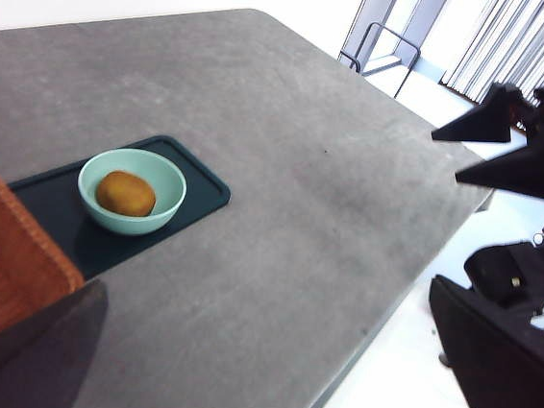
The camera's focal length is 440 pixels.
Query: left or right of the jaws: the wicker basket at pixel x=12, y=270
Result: left
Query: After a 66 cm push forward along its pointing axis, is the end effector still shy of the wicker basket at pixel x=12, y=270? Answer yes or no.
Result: no
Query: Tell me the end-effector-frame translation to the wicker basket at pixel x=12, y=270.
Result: 25.4 cm left, 15.8 cm down, 26.8 cm forward
